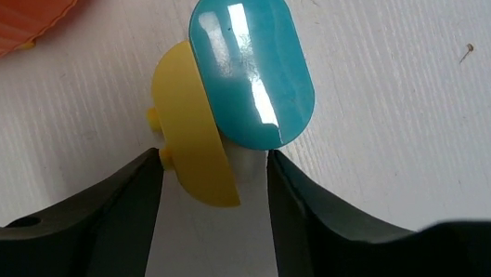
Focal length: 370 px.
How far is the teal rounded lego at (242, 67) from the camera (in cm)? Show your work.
Physical size ≈ 3.8 cm
Endpoints: (202, 81), (301, 49)
Apparent size = √((301 − 202)² + (81 − 49)²) = 104 px
Depth = focal length × physical size ÷ apparent size = 370 × 3.8 ÷ 104 = 13.5 cm
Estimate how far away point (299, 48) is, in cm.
13.2
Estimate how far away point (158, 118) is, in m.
0.13
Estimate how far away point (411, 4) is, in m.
0.17
